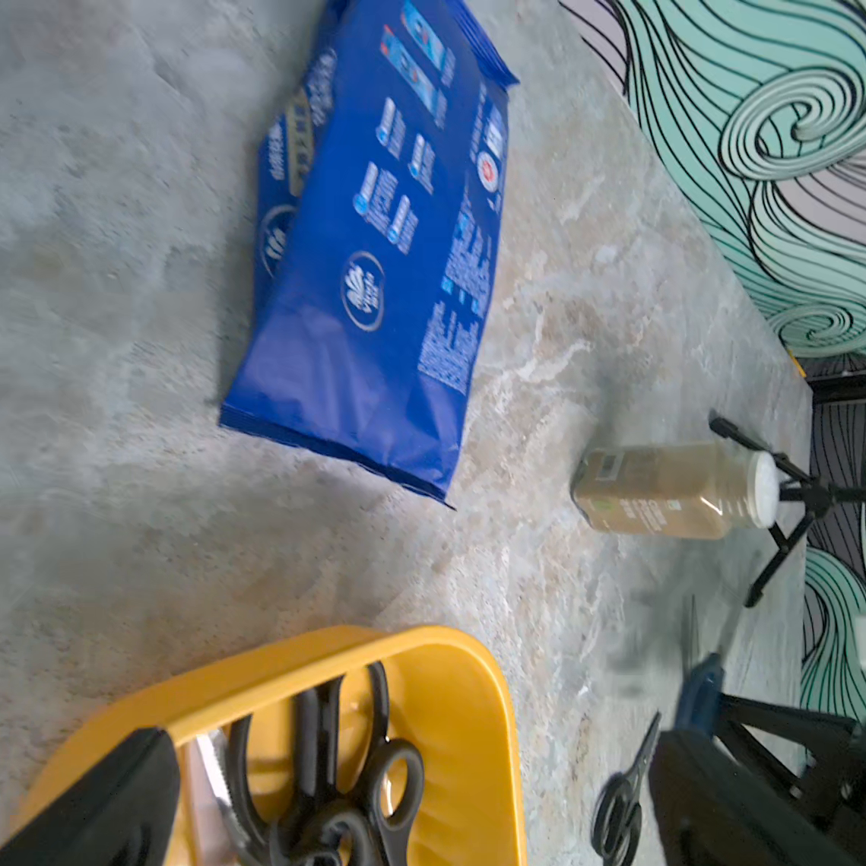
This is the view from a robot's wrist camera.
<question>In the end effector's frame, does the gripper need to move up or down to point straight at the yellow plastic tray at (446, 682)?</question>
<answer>down</answer>
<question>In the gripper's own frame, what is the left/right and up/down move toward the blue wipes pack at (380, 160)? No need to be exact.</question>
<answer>left: 13 mm, up: 97 mm</answer>
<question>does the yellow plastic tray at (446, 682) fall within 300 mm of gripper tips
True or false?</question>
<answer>true</answer>
